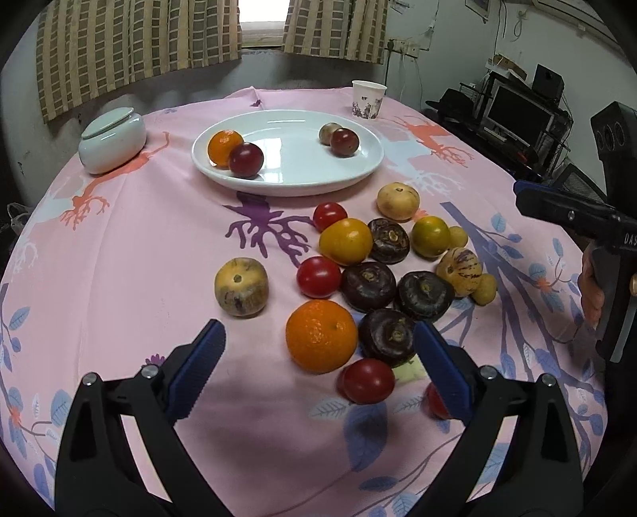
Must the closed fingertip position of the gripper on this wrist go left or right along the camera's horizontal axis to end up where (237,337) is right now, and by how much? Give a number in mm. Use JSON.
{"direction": "left", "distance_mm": 55}

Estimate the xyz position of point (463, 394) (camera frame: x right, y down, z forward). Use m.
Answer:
(0.048, 0.047, 0.061)

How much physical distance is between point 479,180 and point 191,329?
44.1cm

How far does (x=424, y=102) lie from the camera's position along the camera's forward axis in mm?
1162

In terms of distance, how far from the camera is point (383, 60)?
33.17 inches

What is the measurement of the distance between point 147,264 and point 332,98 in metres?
0.56

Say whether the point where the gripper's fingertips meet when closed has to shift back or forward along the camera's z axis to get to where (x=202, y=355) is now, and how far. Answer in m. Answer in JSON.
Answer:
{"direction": "back", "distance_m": 0.046}

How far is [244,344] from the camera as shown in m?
0.15

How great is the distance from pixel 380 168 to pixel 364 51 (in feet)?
2.78

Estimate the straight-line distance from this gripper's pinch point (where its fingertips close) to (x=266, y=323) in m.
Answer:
0.05

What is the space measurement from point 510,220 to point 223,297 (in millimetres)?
377

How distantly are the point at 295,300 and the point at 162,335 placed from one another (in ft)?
0.34

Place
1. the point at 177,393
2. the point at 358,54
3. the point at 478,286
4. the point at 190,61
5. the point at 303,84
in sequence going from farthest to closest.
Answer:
the point at 303,84, the point at 358,54, the point at 190,61, the point at 478,286, the point at 177,393

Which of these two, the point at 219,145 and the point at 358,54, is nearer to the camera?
the point at 219,145

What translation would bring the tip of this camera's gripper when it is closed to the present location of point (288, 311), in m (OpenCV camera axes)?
(-0.021, 0.008, 0.041)

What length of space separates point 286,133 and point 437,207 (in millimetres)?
256

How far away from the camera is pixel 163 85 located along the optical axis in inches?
26.19

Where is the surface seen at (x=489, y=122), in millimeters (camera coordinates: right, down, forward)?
(1138, -869, 1161)

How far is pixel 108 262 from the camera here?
0.17 metres

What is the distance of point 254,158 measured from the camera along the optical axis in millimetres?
246

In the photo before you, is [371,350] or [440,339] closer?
[440,339]

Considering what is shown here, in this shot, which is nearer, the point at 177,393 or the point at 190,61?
the point at 177,393

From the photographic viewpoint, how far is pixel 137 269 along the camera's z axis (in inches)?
6.84

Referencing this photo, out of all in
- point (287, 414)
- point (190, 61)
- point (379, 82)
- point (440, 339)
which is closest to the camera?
point (440, 339)

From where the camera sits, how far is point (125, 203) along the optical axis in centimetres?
22.6

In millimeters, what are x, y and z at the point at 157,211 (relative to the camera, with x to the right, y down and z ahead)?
(-175, -45, 221)

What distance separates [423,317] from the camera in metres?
0.16
